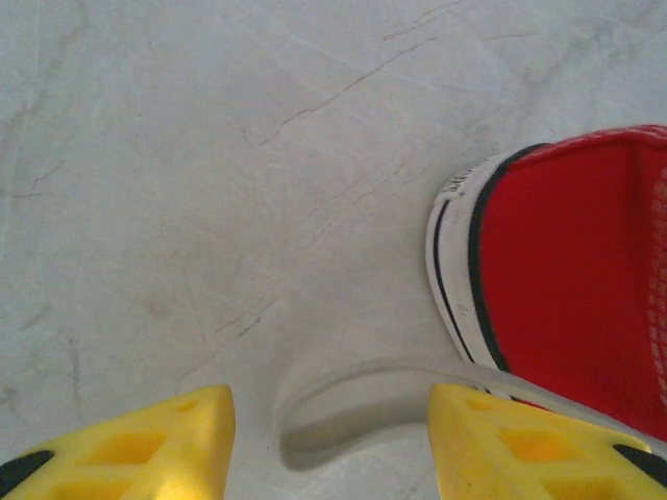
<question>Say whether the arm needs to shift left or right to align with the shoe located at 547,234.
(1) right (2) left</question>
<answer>1</answer>
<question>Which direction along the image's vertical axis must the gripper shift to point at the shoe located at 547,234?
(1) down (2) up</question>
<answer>2</answer>
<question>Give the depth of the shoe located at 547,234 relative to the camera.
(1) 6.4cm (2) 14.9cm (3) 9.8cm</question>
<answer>3</answer>
